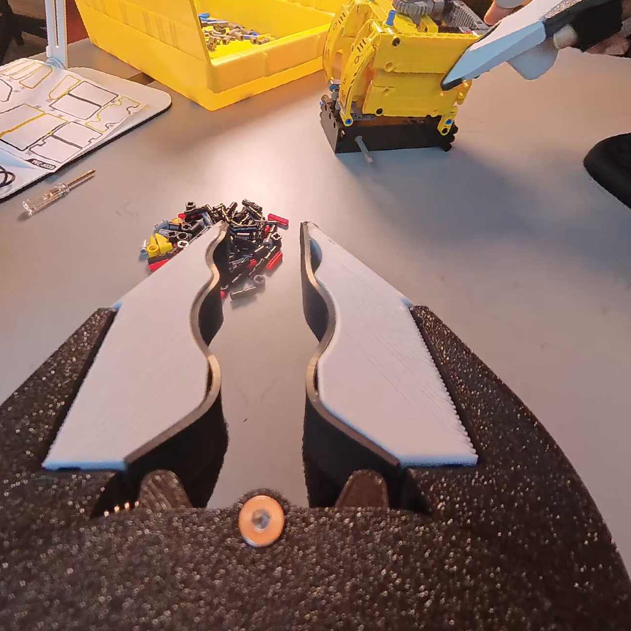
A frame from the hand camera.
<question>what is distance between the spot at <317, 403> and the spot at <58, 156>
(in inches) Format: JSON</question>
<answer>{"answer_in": 13.4}</answer>
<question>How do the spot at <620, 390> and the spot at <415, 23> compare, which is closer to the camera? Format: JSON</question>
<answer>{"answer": "spot at <620, 390>"}</answer>
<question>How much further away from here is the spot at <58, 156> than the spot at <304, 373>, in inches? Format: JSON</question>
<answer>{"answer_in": 3.2}</answer>
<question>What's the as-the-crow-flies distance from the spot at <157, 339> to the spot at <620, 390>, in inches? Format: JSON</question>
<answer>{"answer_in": 9.3}</answer>
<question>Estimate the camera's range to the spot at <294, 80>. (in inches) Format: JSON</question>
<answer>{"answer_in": 16.7}</answer>
